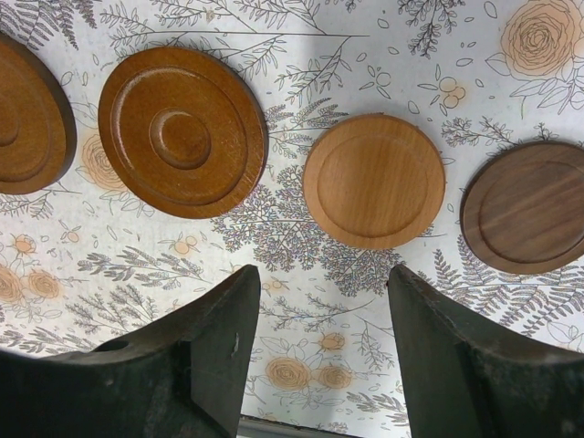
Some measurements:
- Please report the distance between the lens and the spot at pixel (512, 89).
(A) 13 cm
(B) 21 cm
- (B) 21 cm
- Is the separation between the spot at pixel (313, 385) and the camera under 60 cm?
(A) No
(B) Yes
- (B) Yes
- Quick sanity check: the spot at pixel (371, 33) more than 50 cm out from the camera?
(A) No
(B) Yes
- (A) No
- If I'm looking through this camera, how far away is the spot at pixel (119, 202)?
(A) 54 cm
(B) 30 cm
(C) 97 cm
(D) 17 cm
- (B) 30 cm
